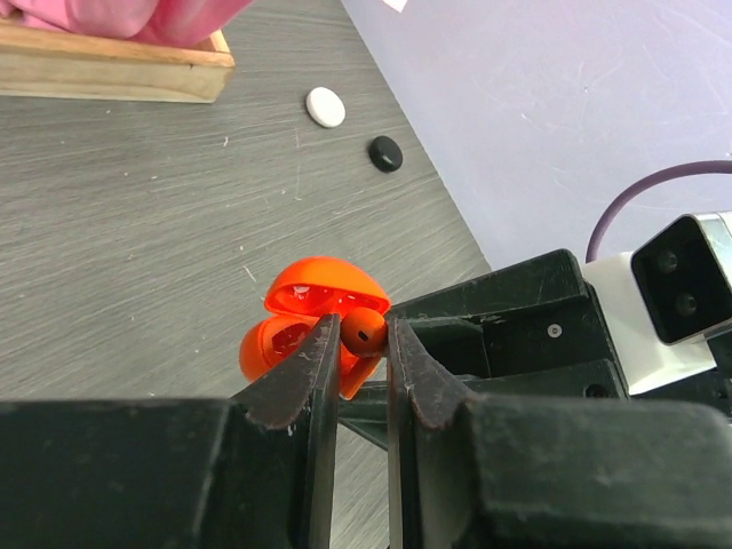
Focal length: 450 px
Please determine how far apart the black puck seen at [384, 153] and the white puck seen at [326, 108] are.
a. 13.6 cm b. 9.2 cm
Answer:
b.
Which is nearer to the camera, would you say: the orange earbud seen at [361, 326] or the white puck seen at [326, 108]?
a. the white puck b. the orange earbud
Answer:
b.
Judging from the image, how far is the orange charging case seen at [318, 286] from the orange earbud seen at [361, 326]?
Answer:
1.9 cm
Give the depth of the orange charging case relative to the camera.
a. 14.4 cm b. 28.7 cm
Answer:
a.
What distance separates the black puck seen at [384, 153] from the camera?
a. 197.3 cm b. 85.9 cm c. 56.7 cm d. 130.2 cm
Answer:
c.
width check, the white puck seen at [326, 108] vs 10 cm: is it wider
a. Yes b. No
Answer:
b.
